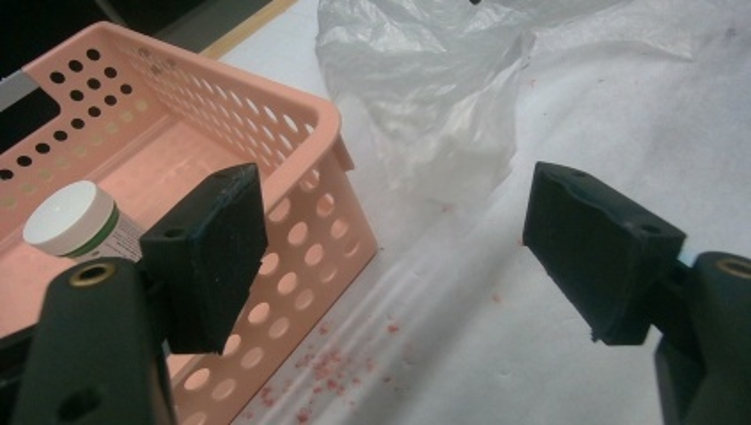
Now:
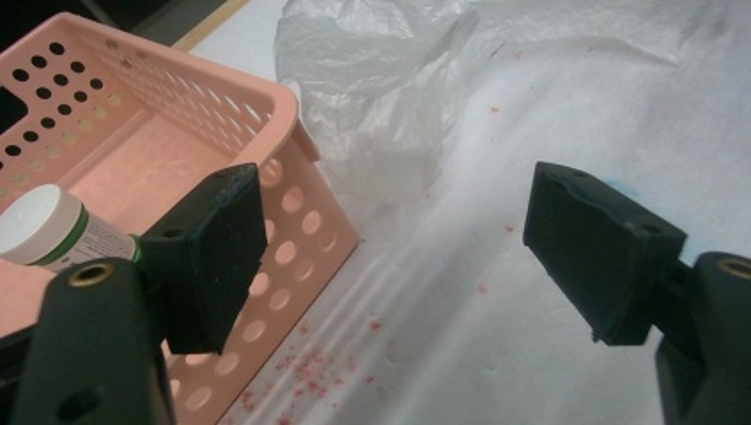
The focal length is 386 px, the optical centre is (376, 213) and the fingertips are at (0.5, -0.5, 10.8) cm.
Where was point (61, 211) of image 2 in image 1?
[97, 206]
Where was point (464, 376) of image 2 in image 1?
[478, 379]
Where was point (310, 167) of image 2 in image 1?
[343, 176]
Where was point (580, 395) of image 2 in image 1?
[588, 400]
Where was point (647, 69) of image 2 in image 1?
[664, 74]
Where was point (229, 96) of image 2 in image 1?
[267, 106]
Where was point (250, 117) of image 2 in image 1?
[287, 128]
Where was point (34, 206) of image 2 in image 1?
[71, 200]
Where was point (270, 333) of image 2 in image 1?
[292, 331]
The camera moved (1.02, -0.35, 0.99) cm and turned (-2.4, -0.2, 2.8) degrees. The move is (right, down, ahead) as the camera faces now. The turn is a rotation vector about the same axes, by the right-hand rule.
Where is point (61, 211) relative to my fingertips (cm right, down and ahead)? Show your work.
In image 1: (97, 206)
Lens distortion: small
Corrected for the turn = (97, 206) rotated by (2.4, 0.2, -2.8) degrees = (98, 203)
Shift in x = 98 - 61 = 37 px
Pixels from centre = 98 - 376 = -278 px
Depth = (focal length * move right - pixels from centre * move ahead) / shift = (386 * 1.02 - (-278) * 0.99) / 37 = (393.72 - (-275.22)) / 37 = 668.94 / 37 = 18.1 cm
Right of the camera = (x - centre x) * depth / focal length = (61 - 376) * 18.1 / 386 = -14.8 cm
Down from the camera = (y - centre y) * depth / focal length = (211 - 213) * 18.1 / 386 = -0.1 cm
From the fingertips = (right, down, depth) - fingertips = (-14.8, -0.1, 18.1) - (0.5, -0.5, 10.8) = (-15.3, 0.4, 7.3) cm
If I closed now, would that point be between the fingertips? no
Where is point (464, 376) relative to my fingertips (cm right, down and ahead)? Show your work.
In image 1: (478, 379)
Lens distortion: small
Corrected for the turn = (478, 379) rotated by (2.4, 0.2, -2.8) degrees = (485, 355)
Shift in x = 485 - 464 = 21 px
Pixels from centre = 485 - 376 = 109 px
Depth = (focal length * move right - pixels from centre * move ahead) / shift = (386 * 1.02 - 109 * 0.99) / 21 = (393.72 - 107.91) / 21 = 285.81 / 21 = 13.6 cm
Right of the camera = (x - centre x) * depth / focal length = (464 - 376) * 13.6 / 386 = 3.1 cm
Down from the camera = (y - centre y) * depth / focal length = (376 - 213) * 13.6 / 386 = 5.7 cm
From the fingertips = (right, down, depth) - fingertips = (3.1, 5.7, 13.6) - (0.5, -0.5, 10.8) = (2.6, 6.2, 2.8) cm
If I closed now, would that point be between the fingertips? no
